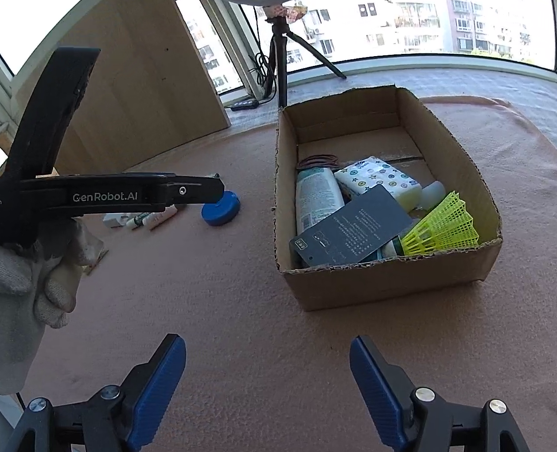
the depth at the surface at (228, 227)? Use mm. Return JSON.
Answer: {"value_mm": 319}
the surface at (367, 90) or the surface at (186, 208) nearer to camera
Return JSON.
Answer: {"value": "surface at (367, 90)"}
i need the depth for the surface at (381, 447)
Use mm. Return JSON.
Answer: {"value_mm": 129}
How far back from the lens is the surface at (343, 82)? Use mm. Return JSON.
Answer: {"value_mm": 512}
Tell me how far into the scene the surface at (412, 422) sits, measured from the camera. Use mm. Return JSON.
Answer: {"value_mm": 55}
The surface at (414, 169) — depth? Use mm. Return JSON.
Answer: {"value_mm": 278}
Straight-line distance, the surface at (343, 82) to the surface at (412, 422)? Use mm. Return JSON.
Answer: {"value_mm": 589}
